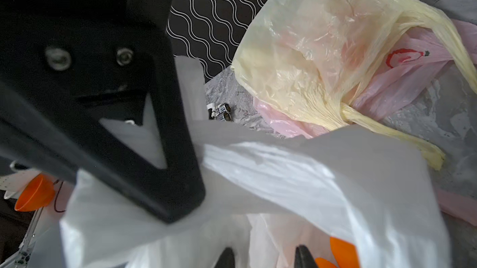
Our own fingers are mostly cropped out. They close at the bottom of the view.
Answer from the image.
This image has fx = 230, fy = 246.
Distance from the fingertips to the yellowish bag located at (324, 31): 0.403 m.
